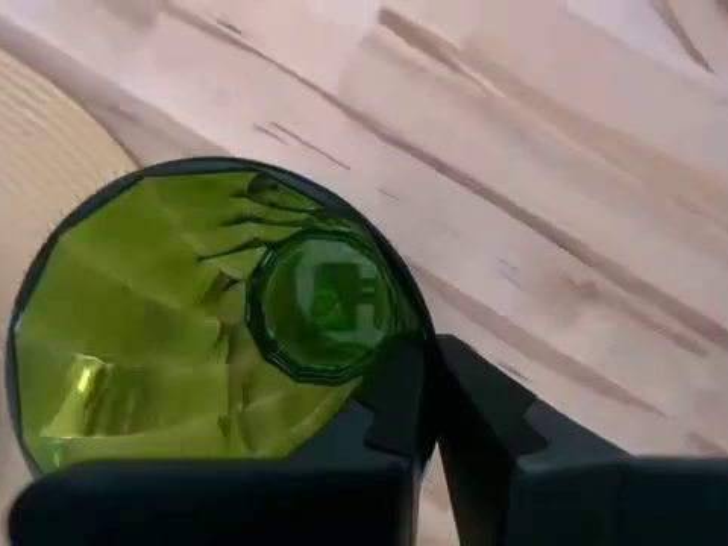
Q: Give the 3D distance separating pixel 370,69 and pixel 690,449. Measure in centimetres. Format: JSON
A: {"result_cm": 20.6}
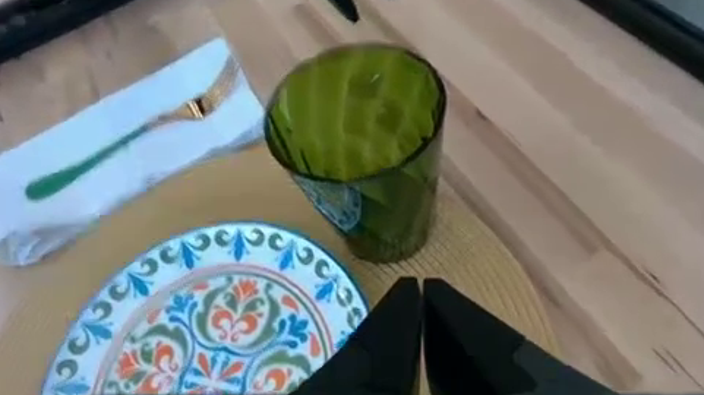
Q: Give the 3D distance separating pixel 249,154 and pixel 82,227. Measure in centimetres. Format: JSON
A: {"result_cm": 13.6}
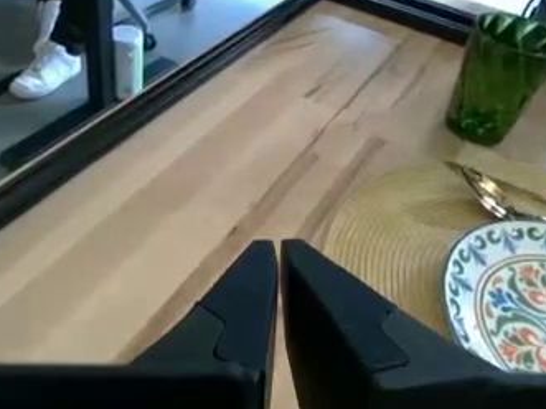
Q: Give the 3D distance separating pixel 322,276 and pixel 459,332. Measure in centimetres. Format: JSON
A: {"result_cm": 30.9}
